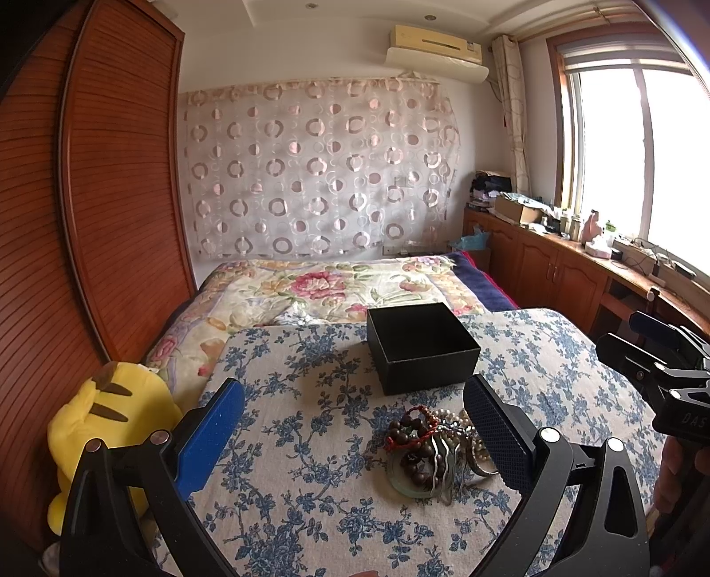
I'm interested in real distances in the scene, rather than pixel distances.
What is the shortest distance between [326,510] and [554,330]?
50.3 cm

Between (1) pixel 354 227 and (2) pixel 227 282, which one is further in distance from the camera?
(1) pixel 354 227

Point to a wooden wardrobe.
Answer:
(89, 222)

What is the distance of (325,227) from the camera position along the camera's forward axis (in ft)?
7.033

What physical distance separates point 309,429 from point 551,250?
5.397 ft

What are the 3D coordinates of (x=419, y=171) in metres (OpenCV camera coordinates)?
(0.527, -1.065, 2.001)

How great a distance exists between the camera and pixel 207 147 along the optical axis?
5.498ft

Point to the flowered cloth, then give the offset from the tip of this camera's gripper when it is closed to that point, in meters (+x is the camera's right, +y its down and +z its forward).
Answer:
(289, 444), offset (-0.072, 0.121, 0.134)

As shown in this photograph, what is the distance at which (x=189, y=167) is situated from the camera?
171.3 centimetres

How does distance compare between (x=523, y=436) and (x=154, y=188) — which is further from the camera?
(x=154, y=188)

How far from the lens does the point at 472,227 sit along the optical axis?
6.948ft

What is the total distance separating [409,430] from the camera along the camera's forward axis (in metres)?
0.267

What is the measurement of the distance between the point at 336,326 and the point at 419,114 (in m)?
2.105

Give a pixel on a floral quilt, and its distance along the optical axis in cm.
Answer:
(320, 289), 127.3 cm

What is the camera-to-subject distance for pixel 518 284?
163.2cm

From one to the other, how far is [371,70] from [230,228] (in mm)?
1745

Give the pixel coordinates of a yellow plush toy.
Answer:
(102, 426)

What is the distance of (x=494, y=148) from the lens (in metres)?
1.962

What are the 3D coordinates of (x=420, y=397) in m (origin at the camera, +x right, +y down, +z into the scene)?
(0.084, 0.121, 0.327)

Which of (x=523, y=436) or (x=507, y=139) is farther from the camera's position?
(x=507, y=139)

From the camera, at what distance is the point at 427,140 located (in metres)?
1.888
